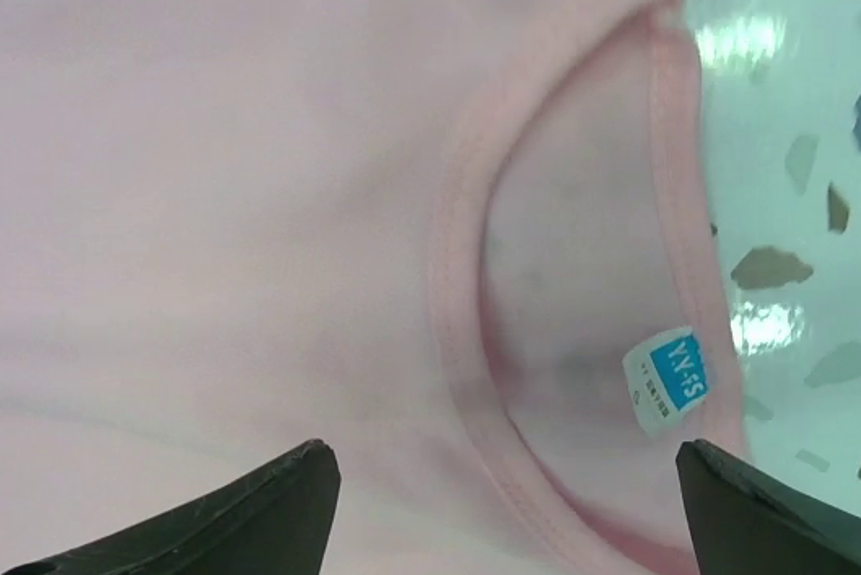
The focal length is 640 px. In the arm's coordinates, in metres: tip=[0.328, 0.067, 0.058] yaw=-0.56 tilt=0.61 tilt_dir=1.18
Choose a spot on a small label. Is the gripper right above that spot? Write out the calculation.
Small label: pixel (666, 375)
Going straight down, the gripper lands at: (524, 397)
Gap right in the image: about 0.041 m
Gap up in the image: about 0.008 m
Image right, in the arm's axes = (cos(yaw), sin(yaw)) = (cos(-0.56), sin(-0.56)) = (0.847, -0.531)
Image up, in the arm's axes = (-sin(yaw), cos(yaw)) = (0.531, 0.847)
Move = gap right * image right + gap up * image up = 0.041 * (0.847, -0.531) + 0.008 * (0.531, 0.847) = (0.039, -0.015) m
Target = tip + move = (0.328, 0.067) + (0.039, -0.015) = (0.367, 0.052) m
Length of the move = sqrt(0.039^2 + (-0.015)^2) = 0.042 m
Lined up (within 0.02 m)? 0.042 >= 0.02, so no
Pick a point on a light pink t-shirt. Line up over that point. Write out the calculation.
Light pink t-shirt: pixel (384, 217)
Going straight down, the gripper lands at: (524, 397)
Gap right in the image: about -0.040 m
Gap up in the image: about 0.052 m
Image right, in the arm's axes = (cos(yaw), sin(yaw)) = (cos(-0.56), sin(-0.56)) = (0.847, -0.531)
Image up, in the arm's axes = (-sin(yaw), cos(yaw)) = (0.531, 0.847)
Move = gap right * image right + gap up * image up = -0.040 * (0.847, -0.531) + 0.052 * (0.531, 0.847) = (-0.006, 0.065) m
Target = tip + move = (0.328, 0.067) + (-0.006, 0.065) = (0.322, 0.132) m
Length of the move = sqrt((-0.006)^2 + 0.065^2) = 0.065 m
Lined up before moving (within 0.02 m)? 0.065 >= 0.02, so no
